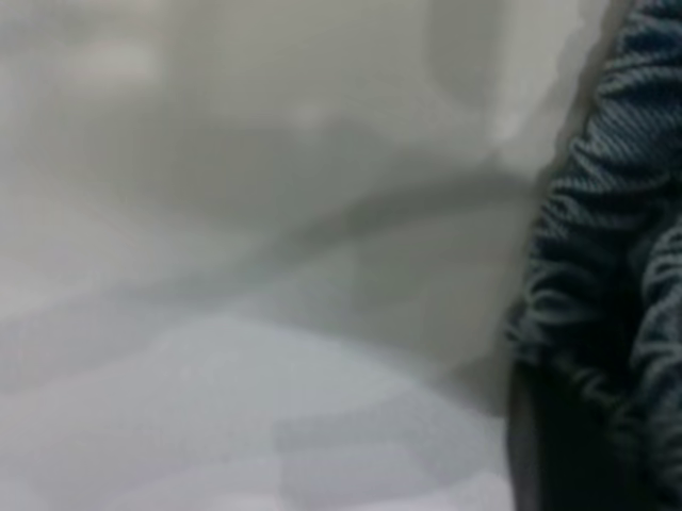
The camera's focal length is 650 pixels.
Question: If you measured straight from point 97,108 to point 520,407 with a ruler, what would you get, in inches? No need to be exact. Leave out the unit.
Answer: 3

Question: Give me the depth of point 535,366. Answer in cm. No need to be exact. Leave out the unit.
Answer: 12

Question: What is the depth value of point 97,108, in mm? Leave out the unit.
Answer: 100

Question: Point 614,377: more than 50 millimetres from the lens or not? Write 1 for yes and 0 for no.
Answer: 1

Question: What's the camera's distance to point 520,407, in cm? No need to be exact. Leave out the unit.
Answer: 11

